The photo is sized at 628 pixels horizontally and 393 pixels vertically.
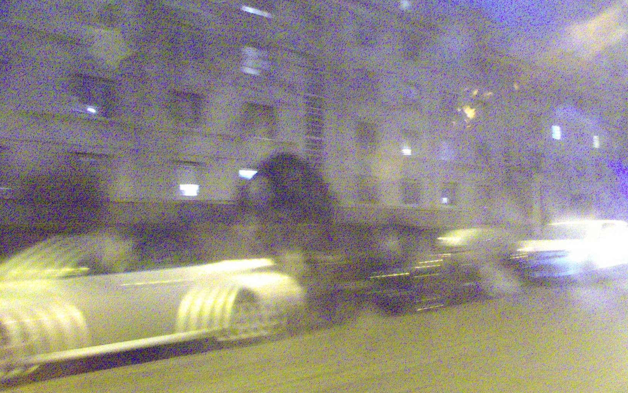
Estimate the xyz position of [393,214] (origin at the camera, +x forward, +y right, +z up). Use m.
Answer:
(23.27, 4.94, -1.06)

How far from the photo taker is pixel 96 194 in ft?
37.0

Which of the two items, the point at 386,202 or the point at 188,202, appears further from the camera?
the point at 386,202

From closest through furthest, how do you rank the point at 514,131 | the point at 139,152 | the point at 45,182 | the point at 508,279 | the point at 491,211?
1. the point at 508,279
2. the point at 45,182
3. the point at 139,152
4. the point at 491,211
5. the point at 514,131

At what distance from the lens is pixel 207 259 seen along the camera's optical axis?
4460 millimetres

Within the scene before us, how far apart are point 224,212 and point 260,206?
557 cm

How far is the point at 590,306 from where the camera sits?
6.12 m

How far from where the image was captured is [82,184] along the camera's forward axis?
11.0 m

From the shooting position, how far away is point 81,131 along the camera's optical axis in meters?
15.2

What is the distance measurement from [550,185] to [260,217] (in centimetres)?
2946

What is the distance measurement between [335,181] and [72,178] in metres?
13.2

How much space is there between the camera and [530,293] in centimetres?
752

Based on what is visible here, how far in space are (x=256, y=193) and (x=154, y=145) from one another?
6.36 metres

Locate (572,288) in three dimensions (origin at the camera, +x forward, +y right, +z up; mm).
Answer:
(8134, 5652, -1927)

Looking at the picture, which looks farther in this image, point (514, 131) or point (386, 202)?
point (514, 131)

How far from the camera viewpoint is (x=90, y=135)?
1534 cm

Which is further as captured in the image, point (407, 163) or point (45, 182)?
point (407, 163)

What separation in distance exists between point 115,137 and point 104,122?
0.69 m

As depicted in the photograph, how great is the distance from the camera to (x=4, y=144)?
14008 mm

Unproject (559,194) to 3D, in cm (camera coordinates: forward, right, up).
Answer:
(3337, 2191, 14)

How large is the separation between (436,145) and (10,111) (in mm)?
22557

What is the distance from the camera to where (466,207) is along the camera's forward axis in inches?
1052

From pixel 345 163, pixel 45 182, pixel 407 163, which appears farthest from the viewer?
pixel 407 163
